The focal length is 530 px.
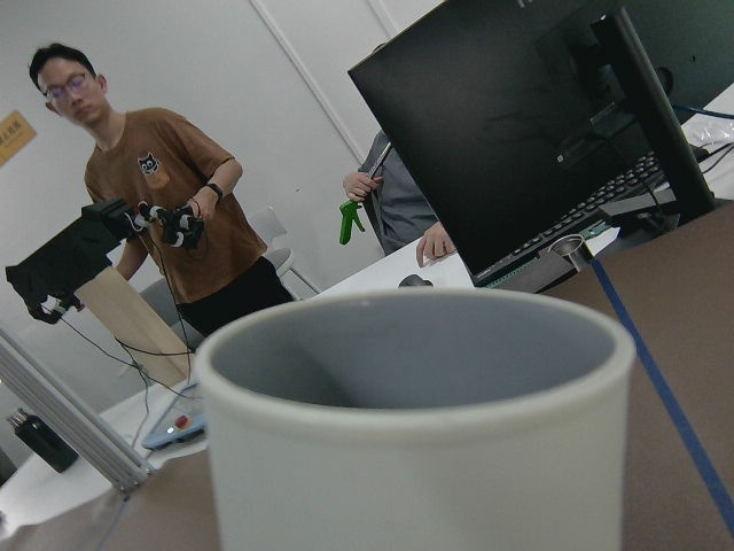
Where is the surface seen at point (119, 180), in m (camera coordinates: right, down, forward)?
(-0.883, -0.330, 1.882)

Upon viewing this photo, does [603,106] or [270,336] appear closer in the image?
[270,336]

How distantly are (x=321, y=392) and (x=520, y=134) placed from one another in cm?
60.1

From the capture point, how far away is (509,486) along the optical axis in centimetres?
8.0

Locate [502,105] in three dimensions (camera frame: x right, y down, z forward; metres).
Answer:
(0.166, -0.208, 0.654)

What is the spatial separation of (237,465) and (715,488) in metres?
0.379

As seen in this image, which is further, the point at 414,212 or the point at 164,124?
the point at 164,124

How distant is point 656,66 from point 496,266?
0.404 metres

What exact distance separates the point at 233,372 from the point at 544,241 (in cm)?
88.8

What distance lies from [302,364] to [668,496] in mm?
343

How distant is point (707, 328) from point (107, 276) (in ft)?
4.876

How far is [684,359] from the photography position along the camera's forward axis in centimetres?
45.0

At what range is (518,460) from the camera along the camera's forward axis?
80 mm

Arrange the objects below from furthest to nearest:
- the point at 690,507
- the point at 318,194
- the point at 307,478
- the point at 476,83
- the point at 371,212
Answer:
1. the point at 318,194
2. the point at 371,212
3. the point at 476,83
4. the point at 690,507
5. the point at 307,478

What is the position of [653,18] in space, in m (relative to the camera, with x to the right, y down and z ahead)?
(0.364, -0.326, 0.676)

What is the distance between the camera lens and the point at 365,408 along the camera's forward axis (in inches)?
6.06

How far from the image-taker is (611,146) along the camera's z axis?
711 mm

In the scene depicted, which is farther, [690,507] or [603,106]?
[603,106]

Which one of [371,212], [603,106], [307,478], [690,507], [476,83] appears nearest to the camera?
[307,478]

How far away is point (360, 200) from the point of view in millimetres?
1638

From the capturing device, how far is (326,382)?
14.6 cm

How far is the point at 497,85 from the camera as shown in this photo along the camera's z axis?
646 mm

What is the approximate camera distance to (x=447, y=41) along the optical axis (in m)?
0.622
